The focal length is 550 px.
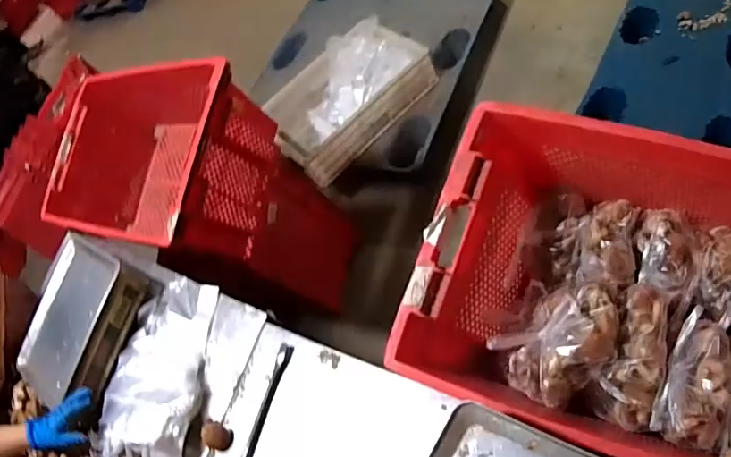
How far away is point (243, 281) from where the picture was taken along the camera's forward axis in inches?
55.46

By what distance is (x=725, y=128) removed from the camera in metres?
1.446

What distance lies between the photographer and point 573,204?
890 millimetres

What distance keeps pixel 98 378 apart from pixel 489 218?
81.5 cm

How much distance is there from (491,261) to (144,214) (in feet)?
3.778

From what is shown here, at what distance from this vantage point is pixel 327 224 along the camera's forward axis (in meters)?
1.833

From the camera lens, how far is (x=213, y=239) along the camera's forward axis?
121.3 centimetres

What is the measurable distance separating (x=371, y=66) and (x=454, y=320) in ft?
4.677

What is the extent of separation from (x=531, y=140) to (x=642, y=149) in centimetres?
17.7

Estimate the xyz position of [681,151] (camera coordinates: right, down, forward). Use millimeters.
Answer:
(431, -109, 663)

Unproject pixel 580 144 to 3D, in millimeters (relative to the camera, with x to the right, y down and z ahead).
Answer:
(319, -128, 771)

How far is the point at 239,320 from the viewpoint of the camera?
97.4 cm

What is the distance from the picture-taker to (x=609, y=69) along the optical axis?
1.746 metres

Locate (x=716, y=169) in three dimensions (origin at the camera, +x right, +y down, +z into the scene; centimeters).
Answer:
(49.8, -8.7, 66.6)

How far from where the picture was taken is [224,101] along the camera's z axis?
1163 millimetres

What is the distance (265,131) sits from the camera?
137.8 cm
